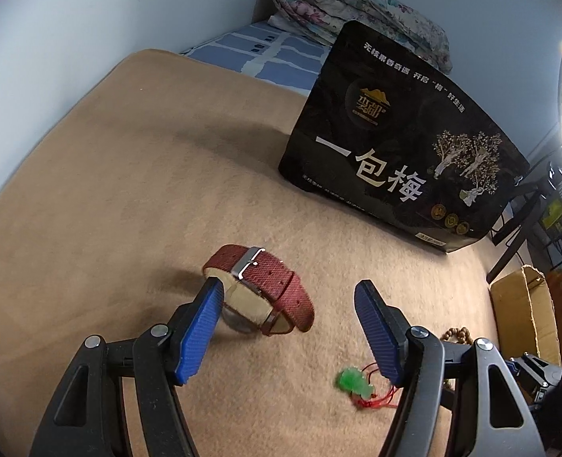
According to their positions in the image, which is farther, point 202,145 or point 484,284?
point 484,284

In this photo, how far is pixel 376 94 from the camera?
0.152m

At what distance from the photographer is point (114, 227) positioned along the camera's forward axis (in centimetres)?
14.1

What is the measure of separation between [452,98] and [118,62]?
38.6 centimetres

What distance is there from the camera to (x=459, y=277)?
9.14 inches

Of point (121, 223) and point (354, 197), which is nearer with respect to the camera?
point (121, 223)

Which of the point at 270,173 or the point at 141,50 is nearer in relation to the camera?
the point at 270,173

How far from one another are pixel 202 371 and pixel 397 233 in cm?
21.4

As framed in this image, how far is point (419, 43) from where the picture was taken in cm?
58.8

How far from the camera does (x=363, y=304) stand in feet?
0.337

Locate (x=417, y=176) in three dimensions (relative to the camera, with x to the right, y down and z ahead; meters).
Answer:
(0.120, -0.045, 0.188)

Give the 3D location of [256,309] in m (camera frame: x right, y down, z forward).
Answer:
(-0.013, 0.041, 0.120)

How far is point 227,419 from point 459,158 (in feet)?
0.856

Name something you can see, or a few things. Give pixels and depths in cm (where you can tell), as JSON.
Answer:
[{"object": "red-strapped watch", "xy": [264, 293], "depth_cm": 10.5}, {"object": "folded quilt", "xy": [357, 13]}, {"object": "tan blanket", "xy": [127, 207], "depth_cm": 15.2}, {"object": "black snack bag", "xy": [400, 156], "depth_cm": 18.0}]

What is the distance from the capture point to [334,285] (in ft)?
0.579

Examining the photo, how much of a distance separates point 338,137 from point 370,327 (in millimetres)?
141

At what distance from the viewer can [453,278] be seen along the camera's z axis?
0.745ft

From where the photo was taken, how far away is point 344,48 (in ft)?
0.437
